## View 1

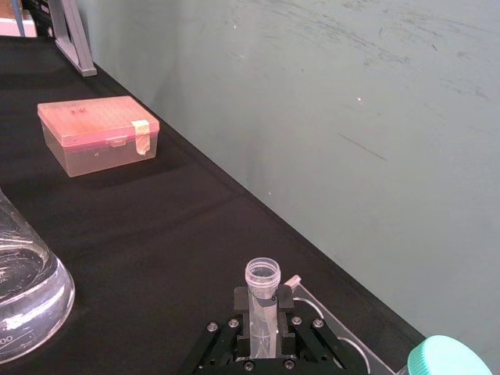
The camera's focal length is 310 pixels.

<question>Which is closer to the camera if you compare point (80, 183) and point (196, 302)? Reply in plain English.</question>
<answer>Point (196, 302) is in front.</answer>
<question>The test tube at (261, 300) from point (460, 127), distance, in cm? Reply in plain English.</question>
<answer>roughly 52.5 centimetres</answer>
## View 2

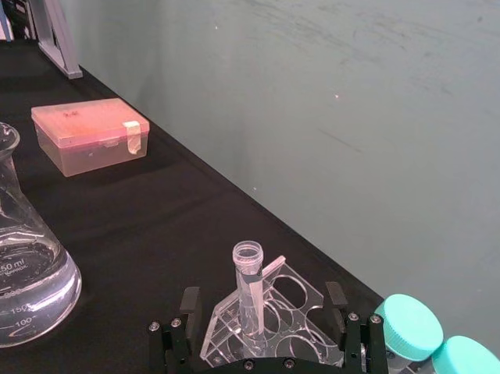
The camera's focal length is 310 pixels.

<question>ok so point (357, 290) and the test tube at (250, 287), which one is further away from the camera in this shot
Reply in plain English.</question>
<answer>Point (357, 290), I'd say.</answer>
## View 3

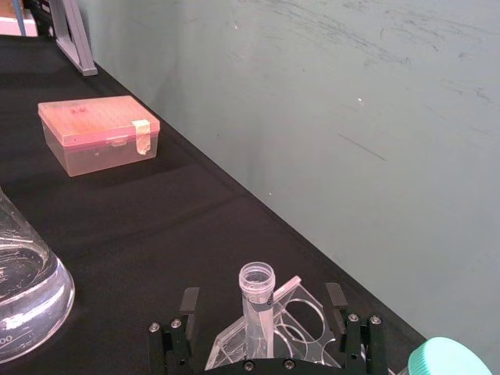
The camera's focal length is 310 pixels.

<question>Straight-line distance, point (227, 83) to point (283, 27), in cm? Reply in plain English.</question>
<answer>I get 23.3 centimetres.</answer>
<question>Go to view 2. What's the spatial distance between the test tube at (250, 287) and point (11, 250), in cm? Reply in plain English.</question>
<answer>I get 15.1 centimetres.</answer>
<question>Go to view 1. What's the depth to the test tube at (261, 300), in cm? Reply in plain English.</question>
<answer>It's about 14.7 centimetres away.</answer>
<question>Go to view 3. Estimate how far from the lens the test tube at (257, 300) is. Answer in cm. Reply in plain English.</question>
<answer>Estimated at 15.4 centimetres.</answer>
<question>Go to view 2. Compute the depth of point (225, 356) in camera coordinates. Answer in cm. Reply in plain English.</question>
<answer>About 25.0 centimetres from the camera.</answer>
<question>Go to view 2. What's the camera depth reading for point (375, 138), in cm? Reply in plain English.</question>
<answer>About 62.9 centimetres from the camera.</answer>
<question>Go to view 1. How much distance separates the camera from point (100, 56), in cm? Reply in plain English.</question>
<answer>Maybe 138.2 centimetres.</answer>
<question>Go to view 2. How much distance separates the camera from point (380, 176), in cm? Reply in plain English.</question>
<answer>That's 64.9 centimetres.</answer>
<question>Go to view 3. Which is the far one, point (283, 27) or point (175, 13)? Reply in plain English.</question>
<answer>Farther: point (175, 13)</answer>
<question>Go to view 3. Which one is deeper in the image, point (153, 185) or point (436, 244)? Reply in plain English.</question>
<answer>My answer is point (436, 244).</answer>
